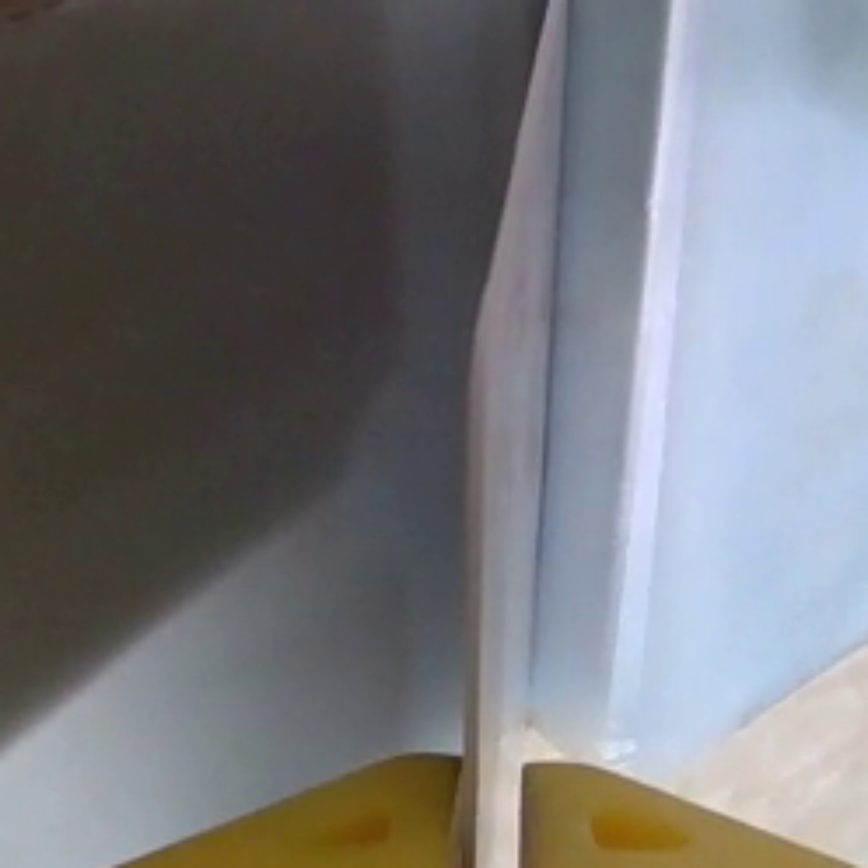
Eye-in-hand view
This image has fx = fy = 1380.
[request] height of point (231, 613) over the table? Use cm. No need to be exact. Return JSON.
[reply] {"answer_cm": 0}
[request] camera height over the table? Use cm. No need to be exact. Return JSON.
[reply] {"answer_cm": 9}
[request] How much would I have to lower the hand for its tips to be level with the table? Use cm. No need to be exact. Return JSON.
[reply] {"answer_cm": 4}
